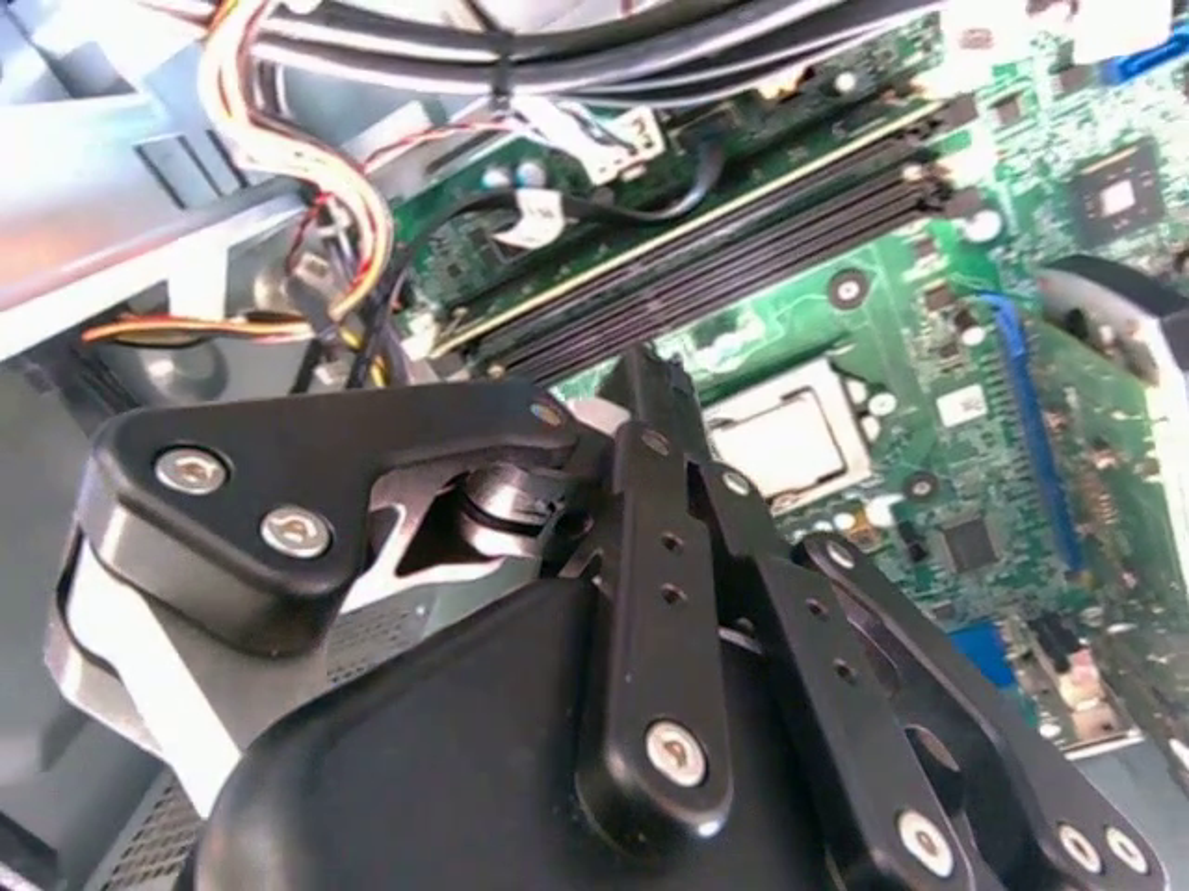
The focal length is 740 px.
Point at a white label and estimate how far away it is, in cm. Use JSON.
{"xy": [959, 407], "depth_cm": 23.1}
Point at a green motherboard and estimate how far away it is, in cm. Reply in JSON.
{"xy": [1059, 162], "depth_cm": 19.5}
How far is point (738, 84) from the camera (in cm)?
14.0
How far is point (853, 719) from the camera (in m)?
0.077
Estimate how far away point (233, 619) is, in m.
0.070
